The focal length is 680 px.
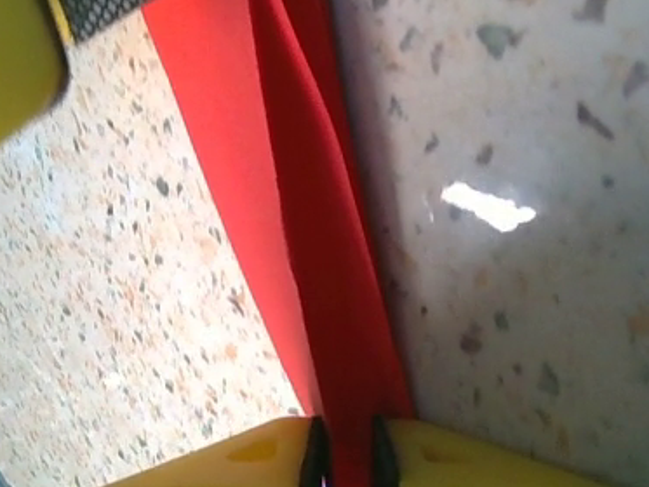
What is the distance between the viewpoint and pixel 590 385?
70 mm

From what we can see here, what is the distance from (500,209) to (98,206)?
9.5cm

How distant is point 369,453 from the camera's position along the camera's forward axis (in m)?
0.09

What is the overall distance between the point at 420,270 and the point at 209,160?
0.128 feet

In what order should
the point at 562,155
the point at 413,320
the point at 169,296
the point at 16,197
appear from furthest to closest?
the point at 16,197, the point at 169,296, the point at 413,320, the point at 562,155

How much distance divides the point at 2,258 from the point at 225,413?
0.341 feet

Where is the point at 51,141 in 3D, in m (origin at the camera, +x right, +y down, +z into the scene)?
(-0.058, -0.022, 0.145)

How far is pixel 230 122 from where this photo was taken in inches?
3.71

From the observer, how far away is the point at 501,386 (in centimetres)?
7.8

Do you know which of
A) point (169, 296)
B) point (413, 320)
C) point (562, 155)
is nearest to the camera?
point (562, 155)

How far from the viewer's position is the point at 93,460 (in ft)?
0.65

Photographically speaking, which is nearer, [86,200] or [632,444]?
[632,444]

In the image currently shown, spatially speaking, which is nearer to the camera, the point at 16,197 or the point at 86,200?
the point at 86,200

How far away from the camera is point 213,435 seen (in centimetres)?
13.6

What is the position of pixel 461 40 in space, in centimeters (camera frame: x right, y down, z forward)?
(1.4, -2.0, 6.6)

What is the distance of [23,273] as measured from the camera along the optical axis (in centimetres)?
18.8

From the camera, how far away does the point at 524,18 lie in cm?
6.1

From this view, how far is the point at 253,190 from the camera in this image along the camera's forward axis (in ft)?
0.32

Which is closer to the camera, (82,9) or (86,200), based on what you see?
(82,9)

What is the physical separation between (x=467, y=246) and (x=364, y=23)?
27 millimetres

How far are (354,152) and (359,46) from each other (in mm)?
13

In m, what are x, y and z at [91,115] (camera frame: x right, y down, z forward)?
(-0.044, -0.024, 0.128)

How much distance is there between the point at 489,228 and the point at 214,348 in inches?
2.64
